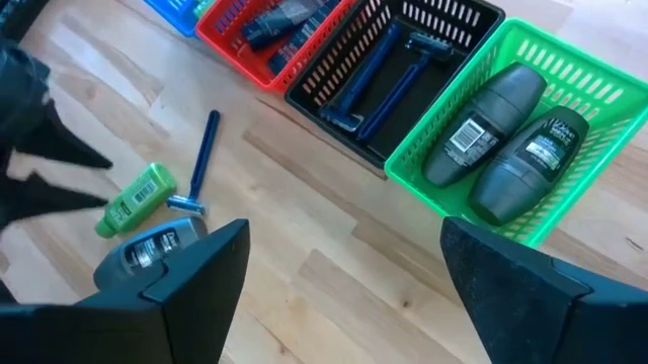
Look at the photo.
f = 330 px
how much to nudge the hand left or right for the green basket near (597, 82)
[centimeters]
18.5 centimeters right
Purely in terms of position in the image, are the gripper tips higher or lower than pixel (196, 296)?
higher
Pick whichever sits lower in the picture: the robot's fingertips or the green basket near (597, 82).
the robot's fingertips
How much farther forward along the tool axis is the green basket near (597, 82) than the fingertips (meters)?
0.147 meters
